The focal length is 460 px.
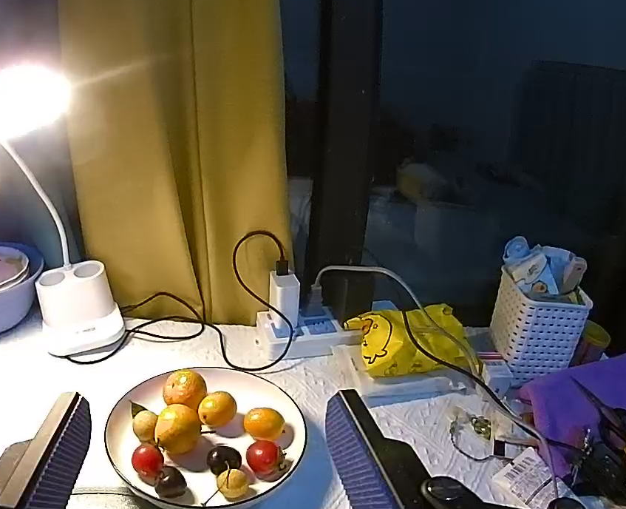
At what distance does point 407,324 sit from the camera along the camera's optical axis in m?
0.459

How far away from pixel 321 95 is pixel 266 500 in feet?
1.458

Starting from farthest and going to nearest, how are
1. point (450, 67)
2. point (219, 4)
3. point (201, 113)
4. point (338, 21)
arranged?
point (450, 67) > point (338, 21) > point (201, 113) > point (219, 4)

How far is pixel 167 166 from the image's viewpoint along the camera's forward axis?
1.511 ft

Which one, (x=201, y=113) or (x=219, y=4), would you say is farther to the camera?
(x=201, y=113)

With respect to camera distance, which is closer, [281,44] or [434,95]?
[281,44]

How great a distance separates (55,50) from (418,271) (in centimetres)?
56.6

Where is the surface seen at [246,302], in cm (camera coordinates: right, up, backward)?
(-8.4, -6.0, -57.1)

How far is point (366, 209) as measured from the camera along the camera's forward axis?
594 mm

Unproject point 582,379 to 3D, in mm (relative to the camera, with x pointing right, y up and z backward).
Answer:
(319, -133, -444)

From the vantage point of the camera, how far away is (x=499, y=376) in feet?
1.522

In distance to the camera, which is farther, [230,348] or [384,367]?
[230,348]

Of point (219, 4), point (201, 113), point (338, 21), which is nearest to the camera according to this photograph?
point (219, 4)

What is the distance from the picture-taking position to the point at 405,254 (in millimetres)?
644

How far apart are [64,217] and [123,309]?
0.143 m

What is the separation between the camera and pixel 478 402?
1.539 feet

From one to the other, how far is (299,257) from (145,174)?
229mm

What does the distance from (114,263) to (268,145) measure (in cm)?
25.2

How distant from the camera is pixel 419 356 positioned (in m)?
0.466

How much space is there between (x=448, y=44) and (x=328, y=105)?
7.39 inches

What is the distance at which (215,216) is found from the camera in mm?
517

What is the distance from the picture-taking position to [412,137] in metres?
0.576

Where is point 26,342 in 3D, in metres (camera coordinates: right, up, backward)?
(-0.348, -0.108, -0.473)
